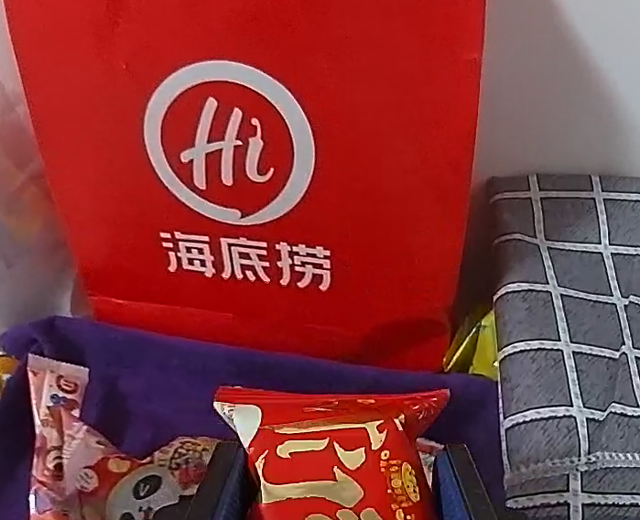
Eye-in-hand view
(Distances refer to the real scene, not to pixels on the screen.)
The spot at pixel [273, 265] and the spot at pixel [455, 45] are fourteen centimetres apart.
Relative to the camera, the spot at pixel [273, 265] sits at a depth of twenty-nine centimetres.
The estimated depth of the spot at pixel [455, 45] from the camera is twenty-one centimetres.
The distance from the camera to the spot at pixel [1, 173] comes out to thirty-one centimetres.
